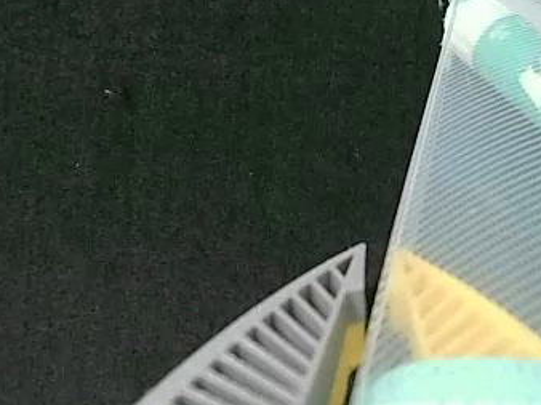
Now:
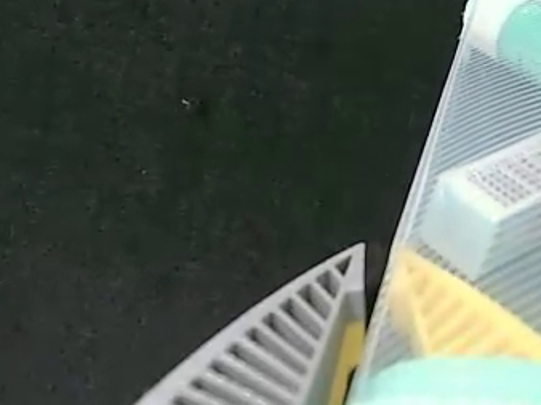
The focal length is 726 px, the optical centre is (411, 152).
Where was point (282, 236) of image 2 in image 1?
[221, 211]
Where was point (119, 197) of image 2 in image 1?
[57, 193]
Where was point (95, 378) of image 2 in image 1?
[58, 370]
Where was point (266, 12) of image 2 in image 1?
out of view
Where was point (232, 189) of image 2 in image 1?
[166, 172]
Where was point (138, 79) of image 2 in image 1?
[59, 75]
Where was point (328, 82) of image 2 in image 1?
[247, 55]
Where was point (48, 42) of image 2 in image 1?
out of view
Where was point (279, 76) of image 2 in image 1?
[197, 54]
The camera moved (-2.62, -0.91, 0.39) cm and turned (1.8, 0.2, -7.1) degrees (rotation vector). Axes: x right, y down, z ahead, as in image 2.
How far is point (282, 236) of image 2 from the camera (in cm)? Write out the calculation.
Match in image 1: (221, 211)
Lens distortion: small
With the camera's turn undone = (221, 211) rotated by (-1.8, -0.2, 7.1) degrees = (211, 210)
Shift in x = 211 - 282 = -71 px
Pixels from centre = 211 - 411 = -200 px
Depth = (focal length × move right - pixels from centre × move ahead) / shift = (726 × (-2.62) - (-200) × 0.39) / (-71) = (-1902.12 - (-78)) / (-71) = -1824.12 / (-71) = 25.7 cm
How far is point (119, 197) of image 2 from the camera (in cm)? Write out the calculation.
Match in image 1: (57, 193)
Lens distortion: small
With the camera's turn undone = (57, 193) rotated by (-1.8, -0.2, 7.1) degrees = (50, 172)
Shift in x = 50 - 119 = -69 px
Pixels from centre = 50 - 411 = -361 px
Depth = (focal length × move right - pixels from centre × move ahead) / shift = (726 × (-2.62) - (-361) × 0.39) / (-69) = (-1902.12 - (-140.79)) / (-69) = -1761.33 / (-69) = 25.5 cm
